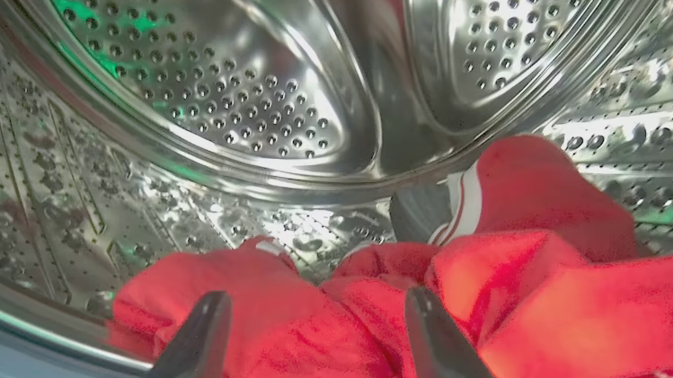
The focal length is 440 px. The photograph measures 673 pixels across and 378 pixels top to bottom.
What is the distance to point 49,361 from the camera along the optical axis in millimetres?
154

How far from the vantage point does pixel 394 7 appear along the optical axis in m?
0.350

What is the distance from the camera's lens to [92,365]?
0.518ft

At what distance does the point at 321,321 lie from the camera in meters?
0.136

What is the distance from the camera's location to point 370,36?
0.357 meters

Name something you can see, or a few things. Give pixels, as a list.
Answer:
- drum (190, 77)

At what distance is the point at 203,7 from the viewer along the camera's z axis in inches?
13.34

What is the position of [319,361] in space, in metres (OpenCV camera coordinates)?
(-0.005, 0.055, 0.134)

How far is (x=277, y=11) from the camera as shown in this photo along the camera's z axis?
351 mm

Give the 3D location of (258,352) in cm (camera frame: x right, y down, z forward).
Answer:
(-2.5, 5.2, 13.2)

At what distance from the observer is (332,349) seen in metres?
0.134
